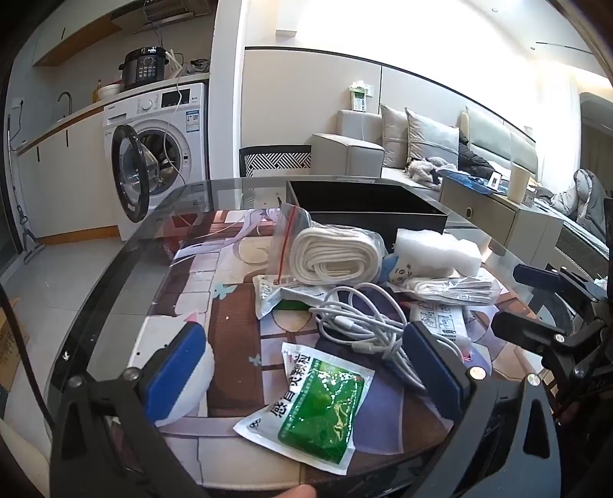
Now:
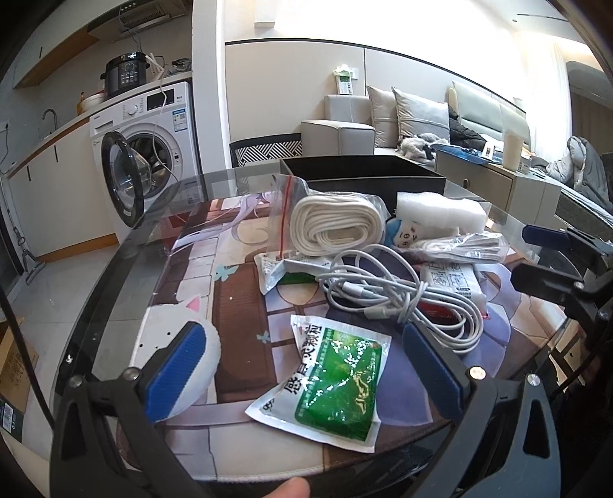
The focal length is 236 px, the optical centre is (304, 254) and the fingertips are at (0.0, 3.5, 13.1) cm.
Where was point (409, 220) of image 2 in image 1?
[406, 257]
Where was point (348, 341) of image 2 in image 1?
[334, 372]
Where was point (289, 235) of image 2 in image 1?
[288, 261]
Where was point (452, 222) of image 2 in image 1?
[448, 263]
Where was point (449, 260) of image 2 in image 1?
[439, 302]
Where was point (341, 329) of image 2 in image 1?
[328, 360]
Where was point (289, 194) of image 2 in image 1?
[292, 222]
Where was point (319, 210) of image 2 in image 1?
[320, 242]
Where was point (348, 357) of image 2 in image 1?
[331, 388]
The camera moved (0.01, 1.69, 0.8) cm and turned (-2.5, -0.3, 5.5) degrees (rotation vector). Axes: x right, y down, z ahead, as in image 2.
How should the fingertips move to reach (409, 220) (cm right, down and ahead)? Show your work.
Match in image 1: (406, 257)
Lens distortion: too large to triangulate
Depth by eye ≈ 20.8 cm
Right of the camera ≈ 10.0 cm
Down from the camera ≈ -3.3 cm
From the fingertips = (right, down, depth) - fingertips = (10.0, -3.3, 20.8) - (0.0, 3.5, 13.1) = (10.0, -6.8, 7.7) cm
Is that point where the fingertips would close? no
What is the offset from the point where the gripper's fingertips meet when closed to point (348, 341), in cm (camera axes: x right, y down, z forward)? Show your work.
Match in image 1: (334, 372)
Lens distortion: too large to triangulate
Depth by eye ≈ 13.8 cm
Right of the camera ≈ 2.7 cm
Down from the camera ≈ 5.4 cm
From the fingertips = (right, down, depth) - fingertips = (2.7, 5.4, 13.8) - (0.0, 3.5, 13.1) = (2.7, 1.9, 0.7) cm
Is that point where the fingertips would close? no
